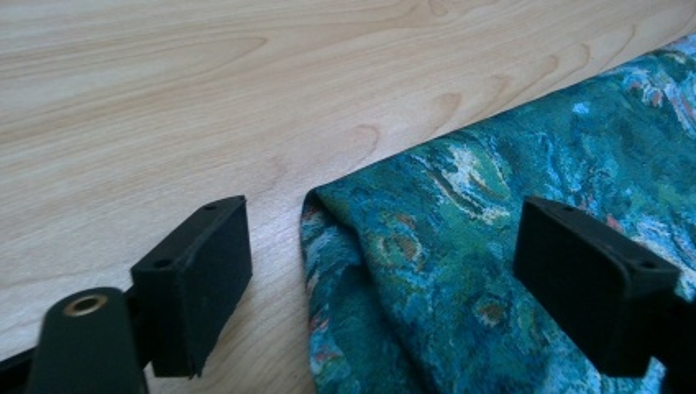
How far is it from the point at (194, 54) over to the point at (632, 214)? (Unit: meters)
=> The distance is about 0.188 meters.
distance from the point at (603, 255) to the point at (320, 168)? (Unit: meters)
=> My estimate is 0.089 meters.
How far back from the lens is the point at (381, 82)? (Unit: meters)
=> 0.161 meters.
